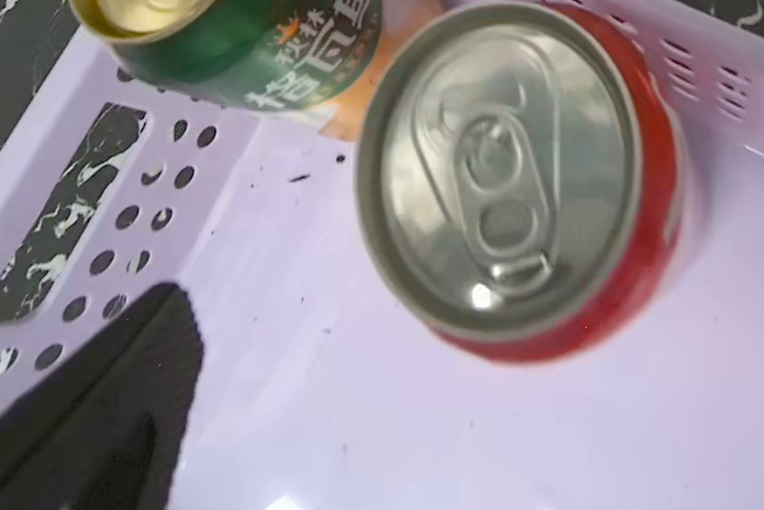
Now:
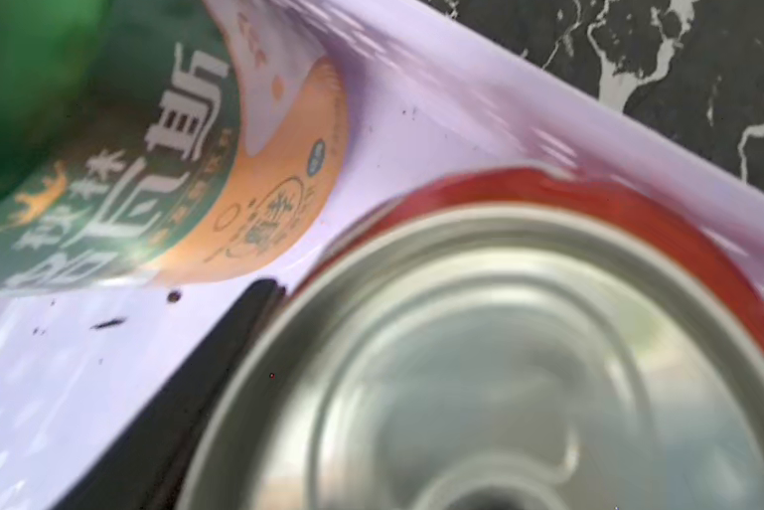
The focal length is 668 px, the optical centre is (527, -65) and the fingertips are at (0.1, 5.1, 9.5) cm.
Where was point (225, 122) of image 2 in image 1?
[373, 8]
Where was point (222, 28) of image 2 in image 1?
out of view
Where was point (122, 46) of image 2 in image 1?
out of view
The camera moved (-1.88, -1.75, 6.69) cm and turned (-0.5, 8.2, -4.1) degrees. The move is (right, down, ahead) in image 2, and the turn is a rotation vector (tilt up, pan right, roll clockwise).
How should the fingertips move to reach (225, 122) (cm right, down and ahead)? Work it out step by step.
Match in image 1: (373, 8)
Lens distortion: small
Without the rotation = (373, 8) rotated by (0.5, -8.2, 4.1) degrees = (263, -10)
Parallax in y = -10 - 122 = -132 px
Pixels from centre = -10 - (-65) = 55 px
Depth = (focal length * move down - pixels from centre * move ahead) / parallax = (668 * (-1.75) - 55 * 6.69) / (-132) = (-1169 - 367.95) / (-132) = -1536.95 / (-132) = 11.6 cm
Right of the camera ≈ -5.3 cm
Down from the camera ≈ 3.0 cm
From the fingertips = (right, down, depth) - fingertips = (-5.3, 3.0, 11.6) - (0.1, 5.1, 9.5) = (-5.4, -2.1, 2.1) cm
Would the fingertips close on that exact spot? no
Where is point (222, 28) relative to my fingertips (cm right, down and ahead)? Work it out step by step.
Match in image 1: out of view, so can't triangulate
Depth by eye ≈ 12.5 cm
Right of the camera = (x - centre x) * depth / focal length = (222 - 527) * 12.5 / 668 = -5.7 cm
Down from the camera = (y - centre y) * depth / focal length = (28 - (-65)) * 12.5 / 668 = 1.7 cm
From the fingertips = (right, down, depth) - fingertips = (-5.7, 1.7, 12.5) - (0.1, 5.1, 9.5) = (-5.8, -3.4, 3.0) cm
Would the fingertips close on that exact spot? no
